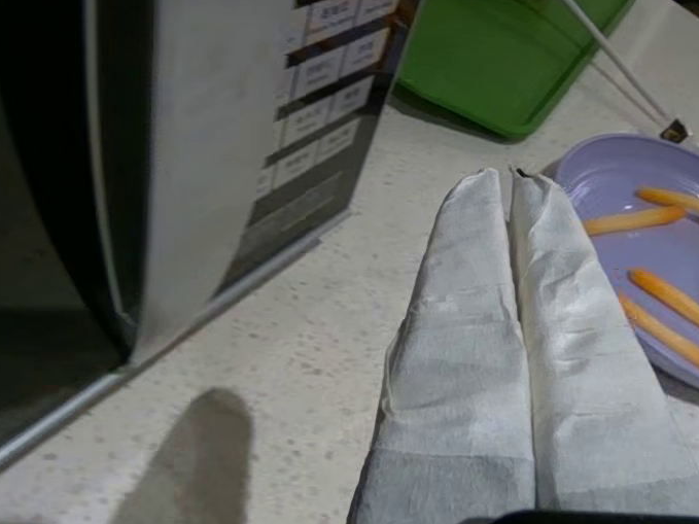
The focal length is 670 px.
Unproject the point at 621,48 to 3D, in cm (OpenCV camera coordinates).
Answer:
(22.1, -17.4, 51.0)

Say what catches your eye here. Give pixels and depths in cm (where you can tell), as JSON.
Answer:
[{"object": "green tray", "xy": [510, 43], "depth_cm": 47.1}, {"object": "white cable", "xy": [573, 5]}]

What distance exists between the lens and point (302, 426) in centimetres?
27.4

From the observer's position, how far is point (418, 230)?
361 mm

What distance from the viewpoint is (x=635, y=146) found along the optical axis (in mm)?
414

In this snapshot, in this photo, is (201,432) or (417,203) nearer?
(201,432)

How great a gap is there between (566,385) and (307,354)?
0.724 feet

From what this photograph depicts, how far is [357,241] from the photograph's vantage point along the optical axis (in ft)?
1.133

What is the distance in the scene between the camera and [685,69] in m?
0.518

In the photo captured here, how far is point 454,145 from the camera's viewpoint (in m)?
0.405

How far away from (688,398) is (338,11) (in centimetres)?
27.0

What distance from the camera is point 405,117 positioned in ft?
1.337

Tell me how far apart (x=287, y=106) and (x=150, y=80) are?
0.089 meters

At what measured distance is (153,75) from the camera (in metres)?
0.124

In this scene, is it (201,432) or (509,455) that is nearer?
(509,455)

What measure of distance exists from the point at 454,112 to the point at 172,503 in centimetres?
28.0

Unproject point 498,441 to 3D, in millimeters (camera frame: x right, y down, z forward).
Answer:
(17, 21, 76)

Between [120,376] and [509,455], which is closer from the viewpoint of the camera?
[509,455]
